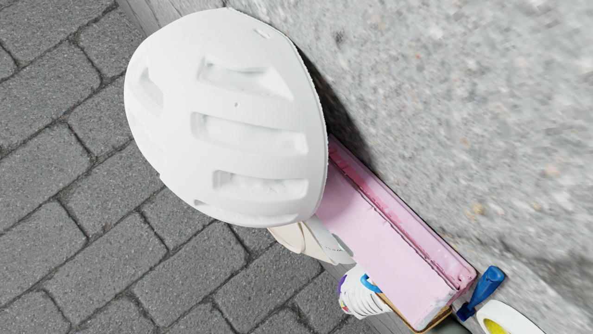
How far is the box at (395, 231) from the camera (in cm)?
47.6
